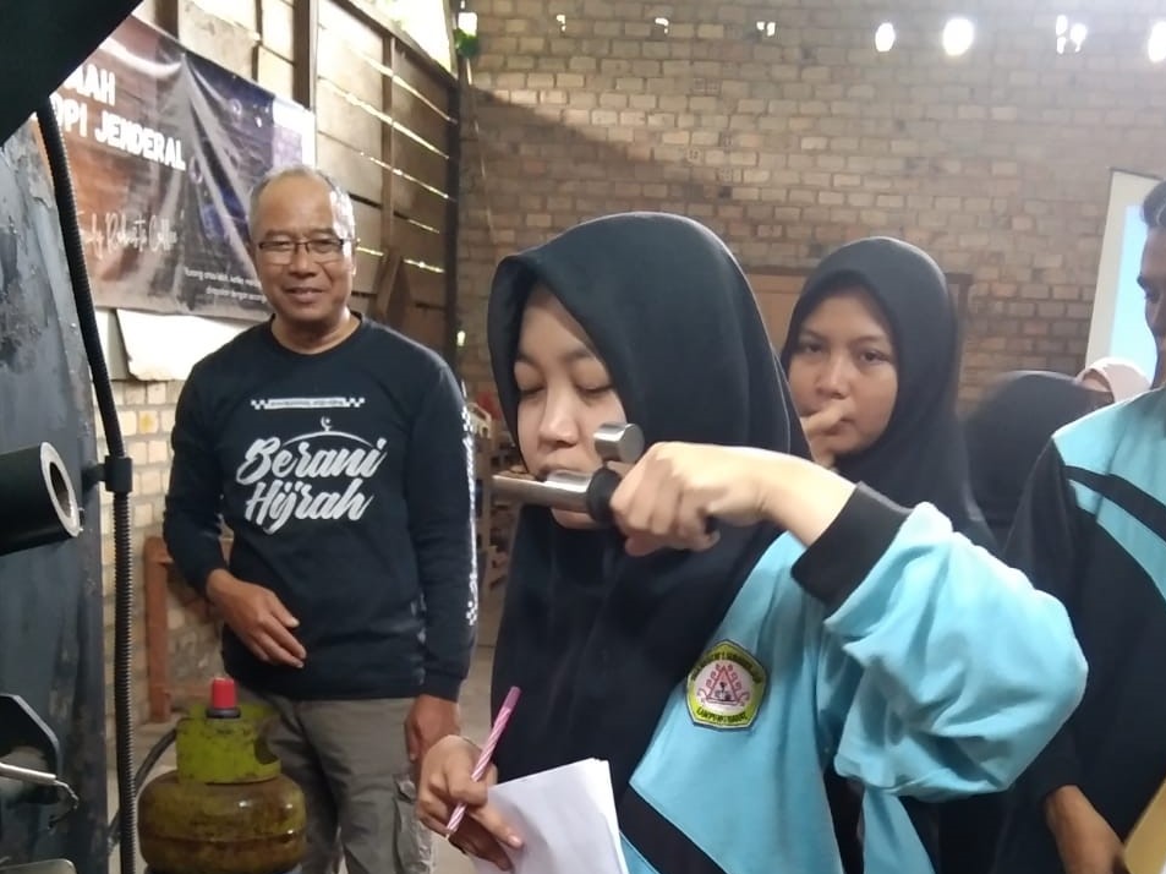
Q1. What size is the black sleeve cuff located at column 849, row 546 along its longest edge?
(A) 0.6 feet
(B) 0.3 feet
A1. B

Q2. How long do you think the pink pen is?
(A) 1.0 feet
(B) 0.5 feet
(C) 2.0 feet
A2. B

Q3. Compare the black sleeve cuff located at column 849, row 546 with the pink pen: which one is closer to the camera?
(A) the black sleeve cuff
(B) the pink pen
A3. A

